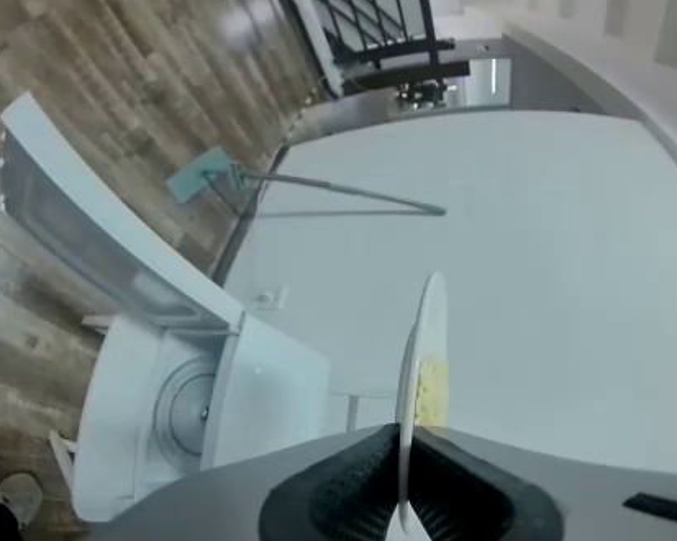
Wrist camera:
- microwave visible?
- Yep.
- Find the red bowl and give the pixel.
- I don't see any red bowl in this image.
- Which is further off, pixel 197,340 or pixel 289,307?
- Farther: pixel 289,307
